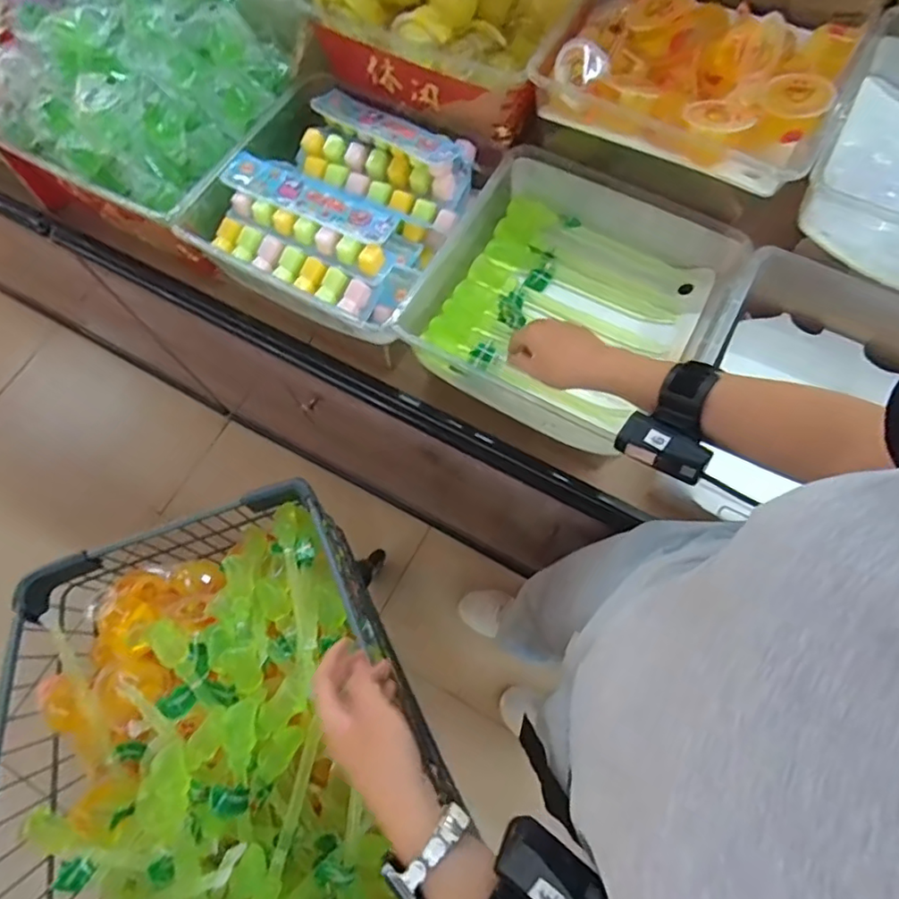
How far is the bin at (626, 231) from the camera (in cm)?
65.7
